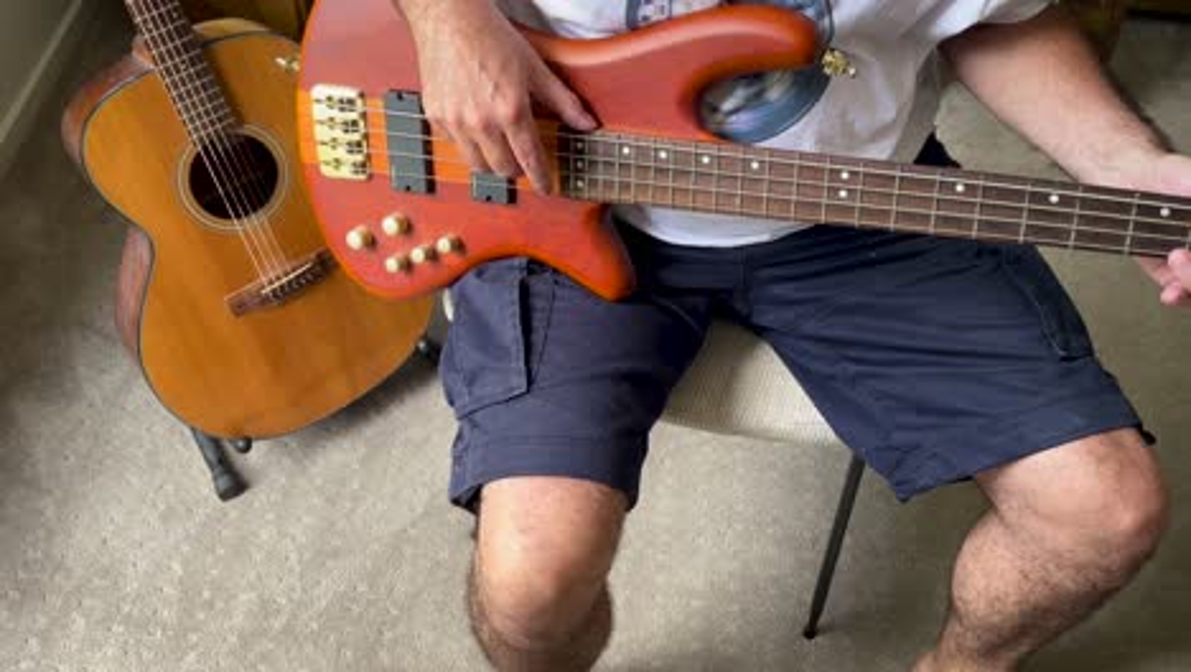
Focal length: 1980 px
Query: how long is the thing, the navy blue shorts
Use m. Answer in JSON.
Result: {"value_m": 0.63}
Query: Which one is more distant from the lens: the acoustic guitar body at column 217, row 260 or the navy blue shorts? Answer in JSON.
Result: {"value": "acoustic guitar body"}
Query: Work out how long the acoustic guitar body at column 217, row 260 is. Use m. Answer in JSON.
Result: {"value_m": 0.50}
